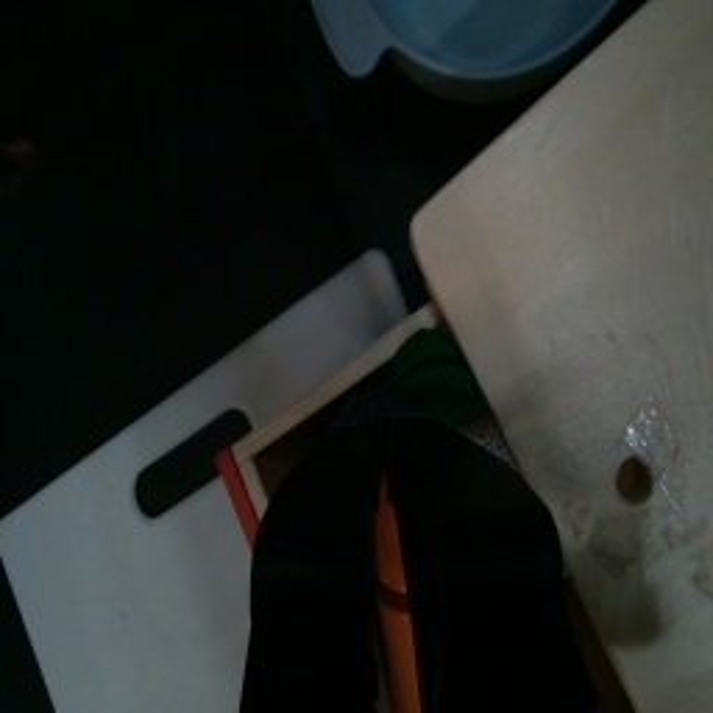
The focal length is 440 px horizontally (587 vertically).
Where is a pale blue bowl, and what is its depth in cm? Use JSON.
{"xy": [460, 34], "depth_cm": 21.7}
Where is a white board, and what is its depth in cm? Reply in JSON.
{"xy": [168, 572], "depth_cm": 25.1}
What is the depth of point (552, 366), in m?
0.11
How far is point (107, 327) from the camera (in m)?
0.26
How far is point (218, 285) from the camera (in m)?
0.24
